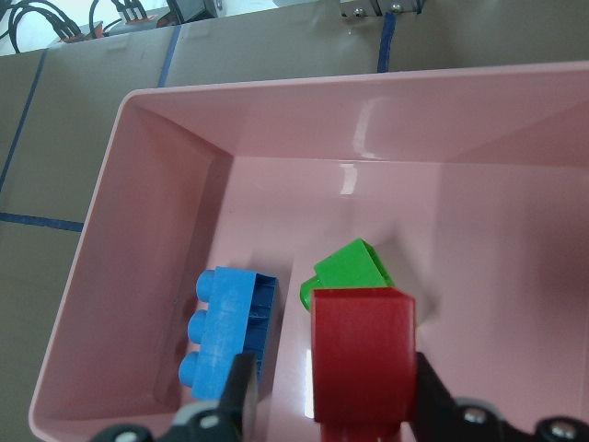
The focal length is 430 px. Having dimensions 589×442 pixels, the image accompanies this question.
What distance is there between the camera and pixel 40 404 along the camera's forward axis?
28.1cm

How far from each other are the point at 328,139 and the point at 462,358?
17.2cm

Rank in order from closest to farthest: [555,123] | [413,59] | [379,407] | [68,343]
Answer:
1. [379,407]
2. [555,123]
3. [68,343]
4. [413,59]

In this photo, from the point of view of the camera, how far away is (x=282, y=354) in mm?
323

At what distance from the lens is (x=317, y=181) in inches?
13.60

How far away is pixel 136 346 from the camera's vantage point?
346 millimetres

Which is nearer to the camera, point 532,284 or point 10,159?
point 532,284

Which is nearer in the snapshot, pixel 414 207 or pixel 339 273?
pixel 339 273

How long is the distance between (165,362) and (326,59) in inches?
11.68

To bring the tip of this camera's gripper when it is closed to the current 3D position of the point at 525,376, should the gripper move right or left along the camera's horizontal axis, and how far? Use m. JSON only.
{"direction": "right", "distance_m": 0.123}

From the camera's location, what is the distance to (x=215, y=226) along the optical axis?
380 millimetres

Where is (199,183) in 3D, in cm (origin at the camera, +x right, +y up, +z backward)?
(-8.9, 3.4, -39.4)

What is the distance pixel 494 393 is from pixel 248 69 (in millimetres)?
337

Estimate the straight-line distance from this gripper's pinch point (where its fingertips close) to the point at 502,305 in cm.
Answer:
15.8

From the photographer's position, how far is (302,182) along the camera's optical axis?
35.2cm

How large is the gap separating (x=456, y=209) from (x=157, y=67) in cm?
35.8

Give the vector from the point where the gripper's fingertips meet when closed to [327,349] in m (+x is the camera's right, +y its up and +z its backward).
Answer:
(-0.002, 0.015, 0.019)

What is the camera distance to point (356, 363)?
140mm

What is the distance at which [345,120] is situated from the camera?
27.8cm

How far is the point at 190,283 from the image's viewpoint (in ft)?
1.235

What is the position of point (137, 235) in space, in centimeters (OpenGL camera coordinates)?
(-12.6, -1.1, -33.9)

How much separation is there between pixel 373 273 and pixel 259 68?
23.9cm

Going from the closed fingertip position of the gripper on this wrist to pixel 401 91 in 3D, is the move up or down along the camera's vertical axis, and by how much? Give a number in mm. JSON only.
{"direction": "up", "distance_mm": 128}

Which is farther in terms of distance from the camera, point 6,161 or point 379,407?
point 6,161

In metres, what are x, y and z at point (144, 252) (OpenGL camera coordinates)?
(-0.123, -0.026, -0.347)

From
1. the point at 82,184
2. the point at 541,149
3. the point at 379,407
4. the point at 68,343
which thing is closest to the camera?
the point at 379,407

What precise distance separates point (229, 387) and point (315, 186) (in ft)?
0.761
